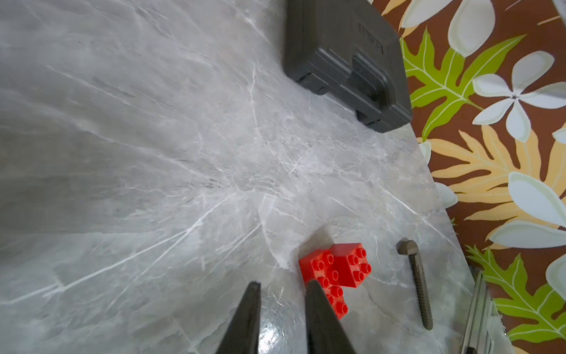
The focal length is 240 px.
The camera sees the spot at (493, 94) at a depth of 47.5 cm.
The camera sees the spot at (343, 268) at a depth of 25.9 cm.
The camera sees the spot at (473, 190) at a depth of 55.8 cm.
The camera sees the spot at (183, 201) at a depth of 20.0 cm.
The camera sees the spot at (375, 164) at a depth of 40.8 cm.
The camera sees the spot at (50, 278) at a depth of 14.5 cm.
